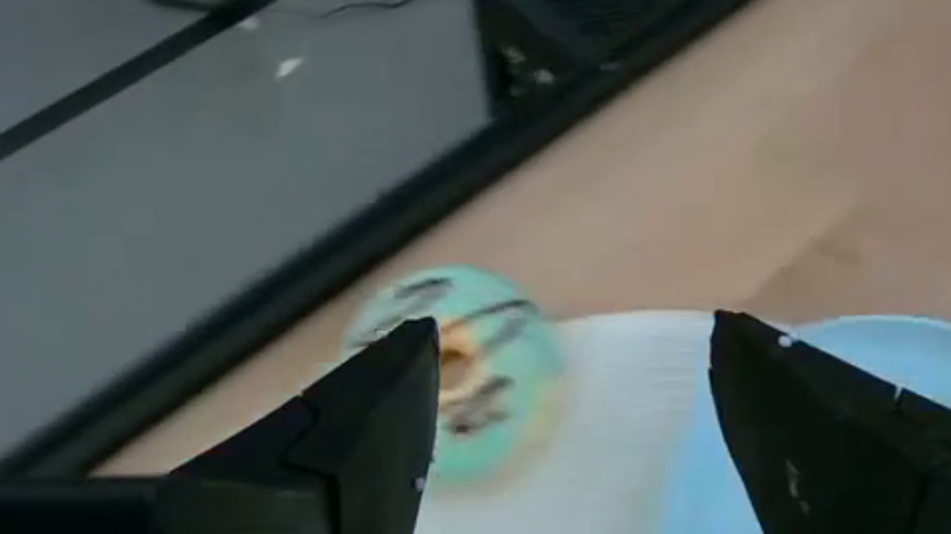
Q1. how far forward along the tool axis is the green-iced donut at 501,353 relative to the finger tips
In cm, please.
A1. 11.0 centimeters

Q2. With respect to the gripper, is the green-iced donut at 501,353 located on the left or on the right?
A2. left

